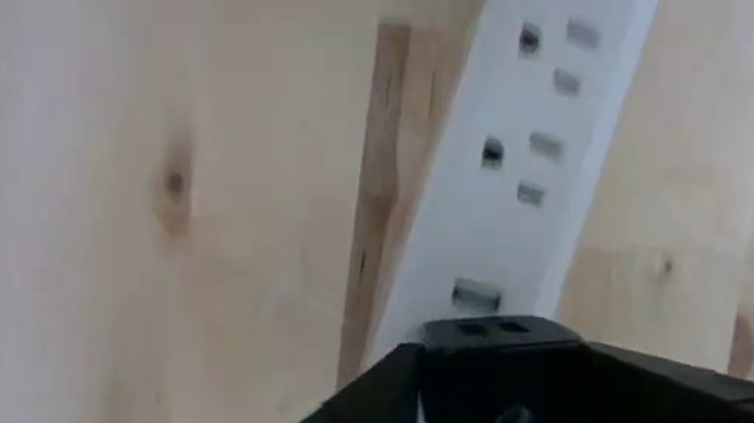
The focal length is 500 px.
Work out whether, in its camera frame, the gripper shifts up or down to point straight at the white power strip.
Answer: up
